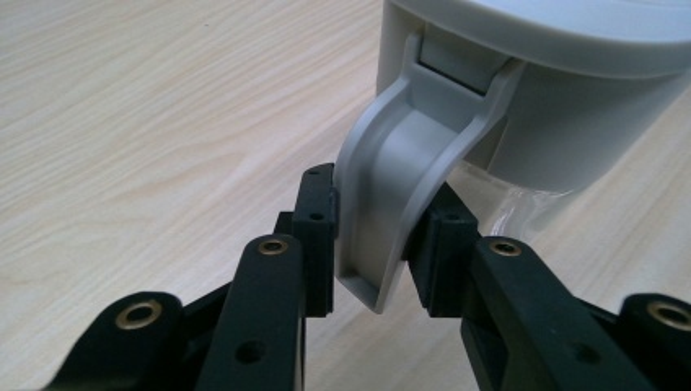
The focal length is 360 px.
### Which one is closer to the lens, the surface at (276, 196) or the grey handle-like latch at (400, 202), in this image?
the grey handle-like latch at (400, 202)

### does the surface at (510, 145) sit further than 5 cm away from the lens
yes

### Which of these is closer to the viewer: the surface at (165, 100) or the surface at (390, 163)?
the surface at (390, 163)

### Could you estimate how far the surface at (515, 116) is from the camera?
7.6 cm

### Who's closer to the camera, the surface at (201, 33) or the surface at (70, 282)?
the surface at (70, 282)

